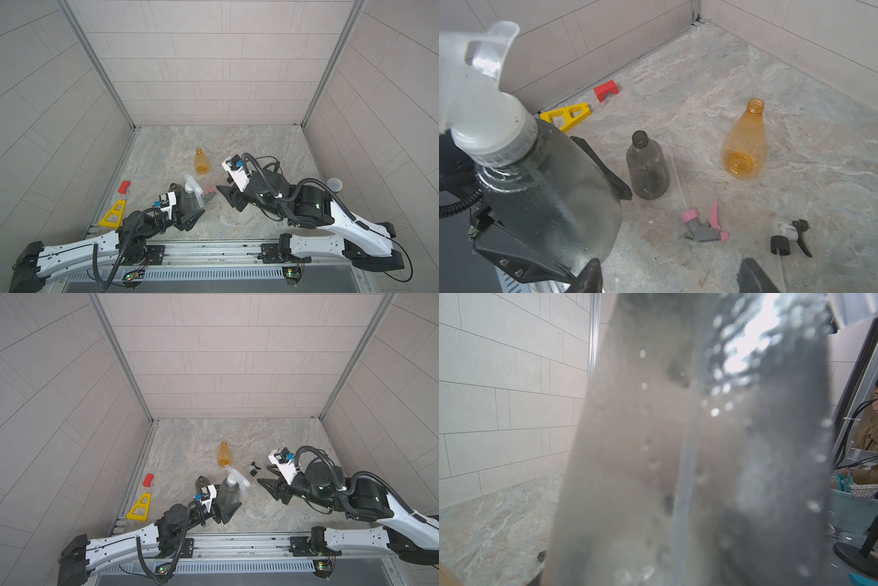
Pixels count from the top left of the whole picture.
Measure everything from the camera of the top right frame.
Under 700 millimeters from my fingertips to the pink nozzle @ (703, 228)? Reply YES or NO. YES.
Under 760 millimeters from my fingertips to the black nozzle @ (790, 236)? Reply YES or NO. YES.
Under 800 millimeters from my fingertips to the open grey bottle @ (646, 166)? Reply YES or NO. YES.
